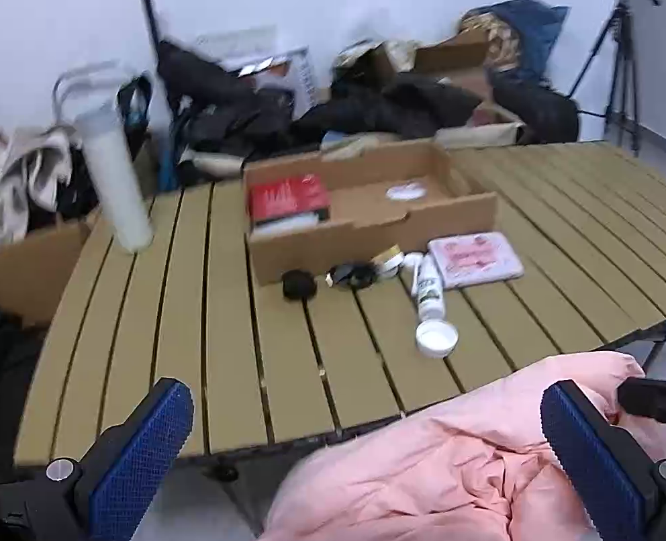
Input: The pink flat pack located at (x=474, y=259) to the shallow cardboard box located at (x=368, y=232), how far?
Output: 5.1 inches
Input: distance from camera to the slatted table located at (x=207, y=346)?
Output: 16.5 inches
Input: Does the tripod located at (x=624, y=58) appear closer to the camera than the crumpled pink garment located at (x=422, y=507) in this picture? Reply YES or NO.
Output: NO
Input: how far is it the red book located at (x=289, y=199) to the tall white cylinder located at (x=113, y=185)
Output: 10.1 inches
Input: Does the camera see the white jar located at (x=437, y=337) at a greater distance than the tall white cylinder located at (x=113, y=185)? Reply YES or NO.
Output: NO
